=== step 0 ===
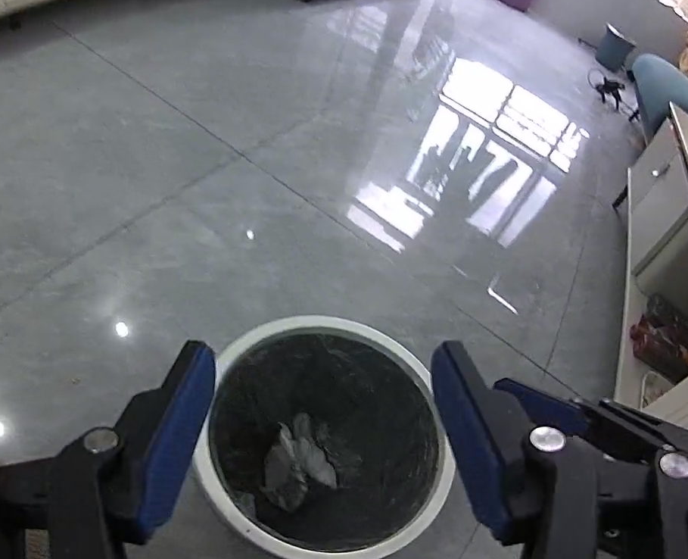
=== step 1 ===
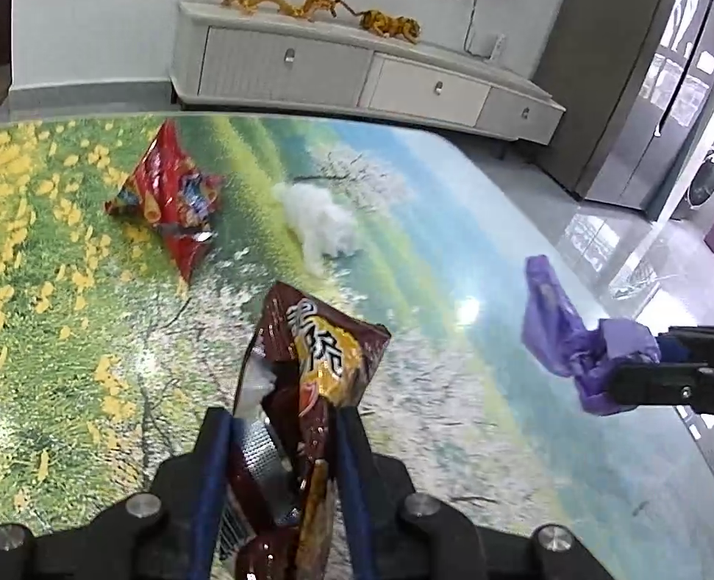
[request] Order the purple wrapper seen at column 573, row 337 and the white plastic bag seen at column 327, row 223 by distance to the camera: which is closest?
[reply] the purple wrapper
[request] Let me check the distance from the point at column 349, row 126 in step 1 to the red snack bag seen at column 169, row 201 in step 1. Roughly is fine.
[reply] 12 in
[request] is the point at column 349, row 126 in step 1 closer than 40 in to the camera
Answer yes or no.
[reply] yes
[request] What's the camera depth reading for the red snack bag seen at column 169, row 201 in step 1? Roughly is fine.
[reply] 9 in
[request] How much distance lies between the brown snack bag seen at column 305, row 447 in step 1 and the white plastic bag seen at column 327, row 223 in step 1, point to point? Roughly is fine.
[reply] 8 in
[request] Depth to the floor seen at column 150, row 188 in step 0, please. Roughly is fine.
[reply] 34 in
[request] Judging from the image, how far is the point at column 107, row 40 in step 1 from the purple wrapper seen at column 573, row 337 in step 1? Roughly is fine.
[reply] 65 in
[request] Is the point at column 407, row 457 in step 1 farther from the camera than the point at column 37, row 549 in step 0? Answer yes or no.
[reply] no
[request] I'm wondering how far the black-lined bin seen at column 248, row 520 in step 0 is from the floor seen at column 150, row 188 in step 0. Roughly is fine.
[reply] 29 in
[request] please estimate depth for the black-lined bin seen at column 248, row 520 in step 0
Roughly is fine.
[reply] 13 in
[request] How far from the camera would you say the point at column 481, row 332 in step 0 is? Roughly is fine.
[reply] 36 in
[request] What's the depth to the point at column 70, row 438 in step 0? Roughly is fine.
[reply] 22 in
